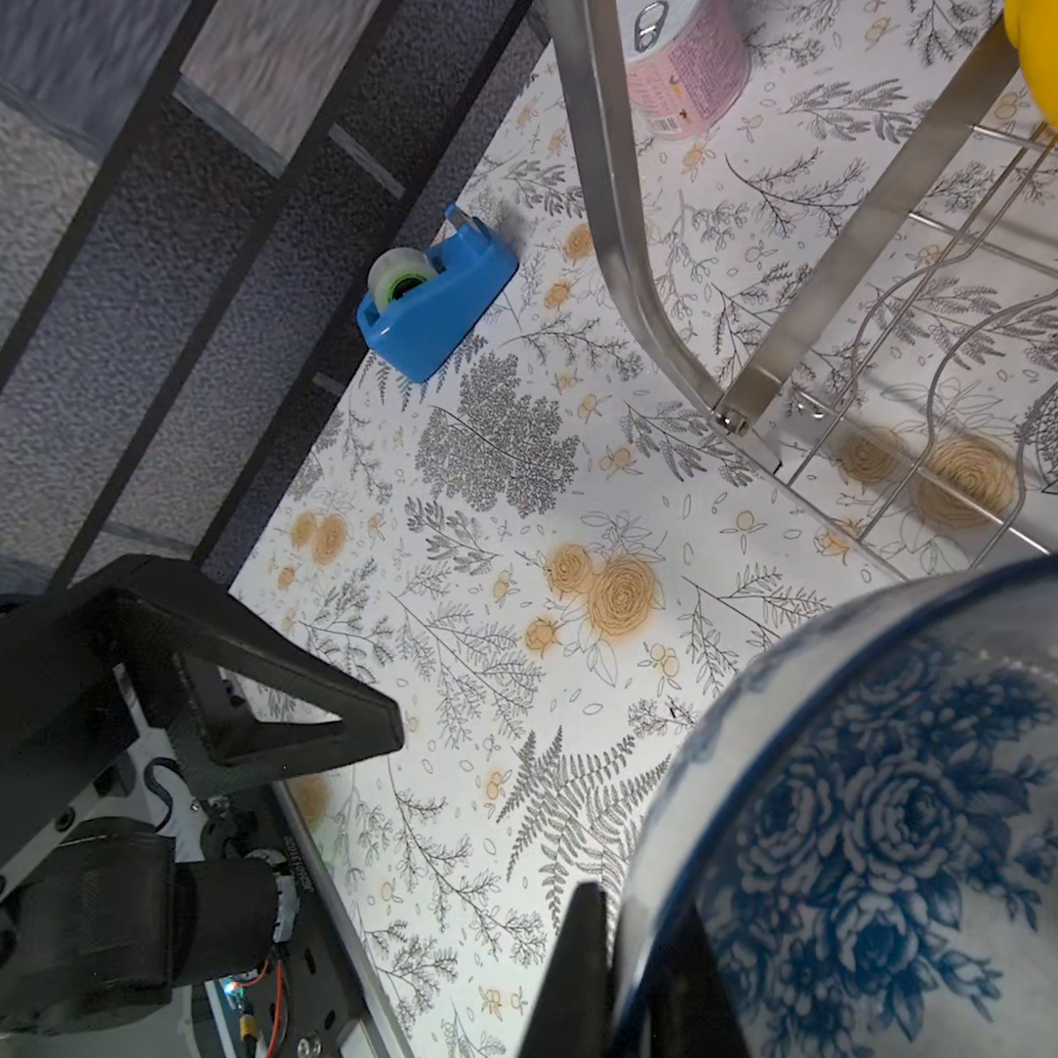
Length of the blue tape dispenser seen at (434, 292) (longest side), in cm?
Around 11.4 centimeters.
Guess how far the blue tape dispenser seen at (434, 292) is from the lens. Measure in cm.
Around 46.5 centimeters.
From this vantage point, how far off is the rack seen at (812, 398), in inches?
Around 12.8 inches.
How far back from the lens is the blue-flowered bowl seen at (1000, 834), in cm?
Around 13.2 centimeters.
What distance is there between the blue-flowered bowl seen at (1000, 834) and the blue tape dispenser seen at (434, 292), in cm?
Around 45.2 centimeters.
